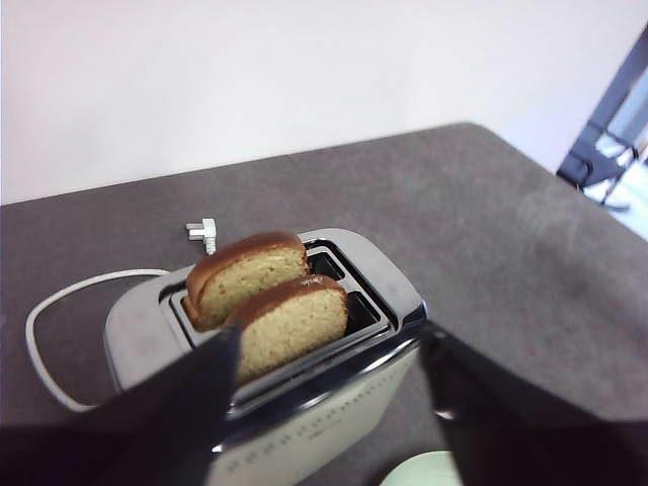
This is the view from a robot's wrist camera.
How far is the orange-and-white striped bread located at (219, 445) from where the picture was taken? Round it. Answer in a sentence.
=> This image doesn't seem to have an orange-and-white striped bread in it.
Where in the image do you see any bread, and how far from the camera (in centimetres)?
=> (289, 327), 33 centimeters
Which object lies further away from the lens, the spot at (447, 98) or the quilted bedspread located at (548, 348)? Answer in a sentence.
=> I can't answer that: there isn't a quilted bedspread in the photo.
